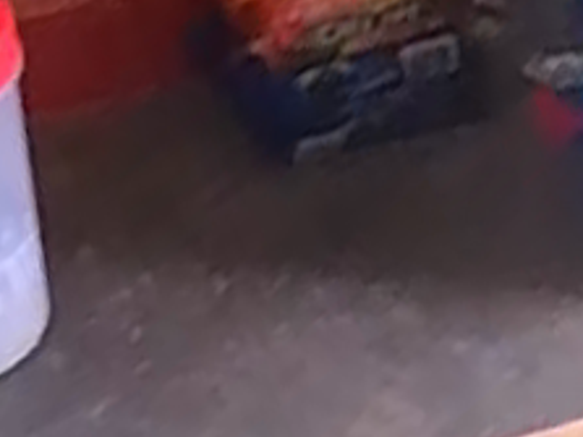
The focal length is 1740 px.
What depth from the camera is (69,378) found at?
1.142 metres

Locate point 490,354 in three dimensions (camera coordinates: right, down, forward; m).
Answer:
(0.127, 0.087, 1.140)

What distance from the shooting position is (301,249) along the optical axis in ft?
4.397

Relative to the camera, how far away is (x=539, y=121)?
1.359m

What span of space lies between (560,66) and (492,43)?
2.55 inches

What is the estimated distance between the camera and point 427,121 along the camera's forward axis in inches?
52.13

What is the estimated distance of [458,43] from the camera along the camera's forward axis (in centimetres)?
130.1

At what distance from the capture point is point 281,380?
1132 millimetres

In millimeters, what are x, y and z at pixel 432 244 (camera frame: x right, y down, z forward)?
(110, 20, 1380)

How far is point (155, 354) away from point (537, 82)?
0.390 meters

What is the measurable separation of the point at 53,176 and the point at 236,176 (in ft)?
0.498

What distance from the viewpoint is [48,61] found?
1286 mm

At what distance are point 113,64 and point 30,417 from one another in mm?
323

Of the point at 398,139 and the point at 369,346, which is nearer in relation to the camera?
the point at 369,346

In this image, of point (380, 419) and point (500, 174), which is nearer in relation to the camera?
point (380, 419)

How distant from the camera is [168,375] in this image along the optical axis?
114.1 centimetres

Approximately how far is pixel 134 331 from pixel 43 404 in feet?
0.283

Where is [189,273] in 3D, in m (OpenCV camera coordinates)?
(-0.070, 0.038, 1.198)

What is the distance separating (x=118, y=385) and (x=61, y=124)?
10.81 inches

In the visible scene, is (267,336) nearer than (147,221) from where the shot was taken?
Yes
